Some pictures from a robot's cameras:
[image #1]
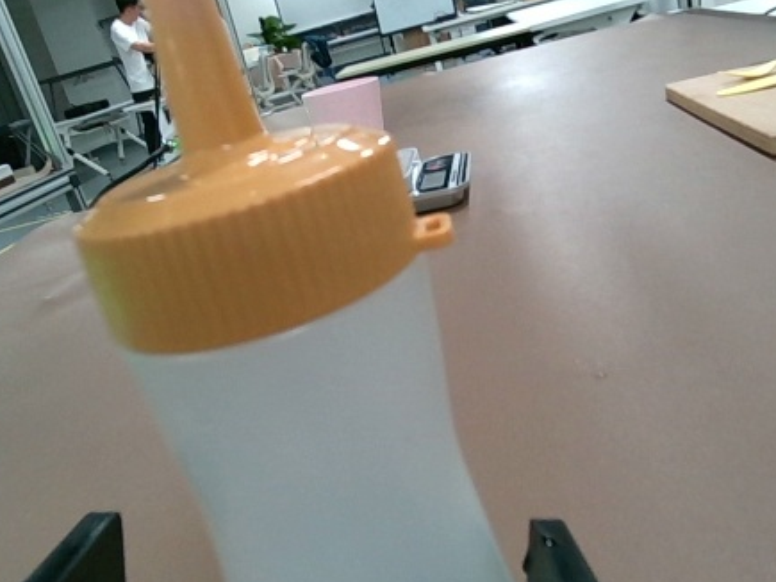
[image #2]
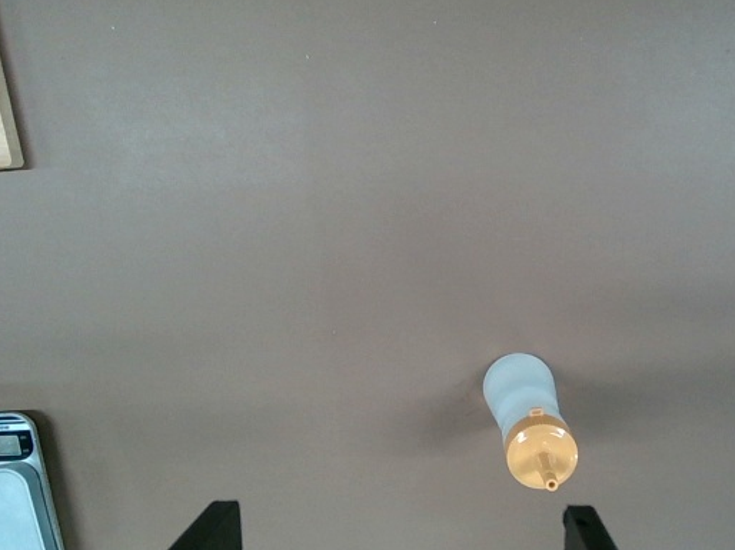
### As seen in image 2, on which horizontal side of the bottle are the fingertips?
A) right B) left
B

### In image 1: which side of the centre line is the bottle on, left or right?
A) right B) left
B

